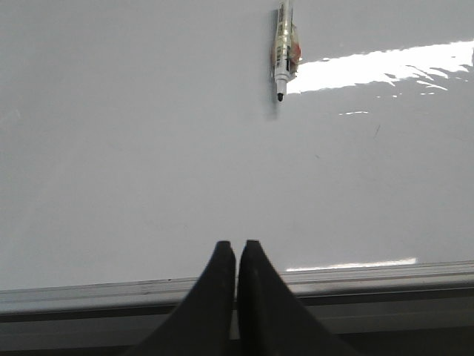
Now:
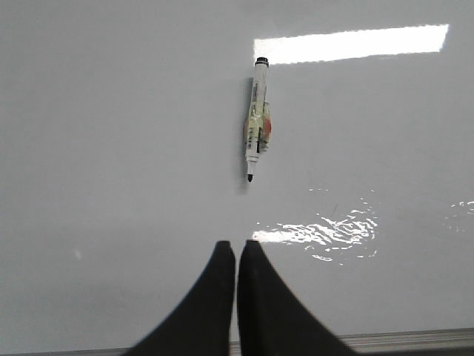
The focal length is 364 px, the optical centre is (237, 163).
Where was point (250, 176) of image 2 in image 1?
[280, 95]
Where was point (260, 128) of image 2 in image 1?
[288, 47]
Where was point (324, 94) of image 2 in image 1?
[356, 19]
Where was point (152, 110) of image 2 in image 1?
[174, 44]
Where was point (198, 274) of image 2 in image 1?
[225, 202]
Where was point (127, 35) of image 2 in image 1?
out of view
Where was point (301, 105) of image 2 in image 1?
[332, 31]
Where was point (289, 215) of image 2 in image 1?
[326, 139]
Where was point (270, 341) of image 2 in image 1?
on the gripper
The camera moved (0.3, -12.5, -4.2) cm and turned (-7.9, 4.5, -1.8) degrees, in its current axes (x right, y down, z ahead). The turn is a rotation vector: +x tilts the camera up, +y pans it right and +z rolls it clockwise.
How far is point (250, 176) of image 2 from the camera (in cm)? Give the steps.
In image 1: (280, 95)
Lens distortion: small
Corrected for the turn = (280, 95) rotated by (7.9, -4.5, 1.8) degrees = (255, 43)
Parallax in y = 43 - 176 = -133 px
Pixels from centre = 43 - 163 = -120 px
Depth = (focal length × move down - pixels from centre × move ahead) / parallax = (364 × (-12.5) - (-120) × (-4.2)) / (-133) = (-4550 - 504) / (-133) = -5054 / (-133) = 38.0 cm
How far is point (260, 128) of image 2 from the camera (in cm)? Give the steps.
In image 1: (288, 47)
Lens distortion: small
Corrected for the turn = (288, 47) rotated by (7.9, -4.5, 1.8) degrees = (266, -9)
Parallax in y = -9 - 128 = -137 px
Pixels from centre = -9 - 163 = -172 px
Depth = (focal length × move down - pixels from centre × move ahead) / parallax = (364 × (-12.5) - (-172) × (-4.2)) / (-137) = (-4550 - 722.4) / (-137) = -5272.4 / (-137) = 38.5 cm
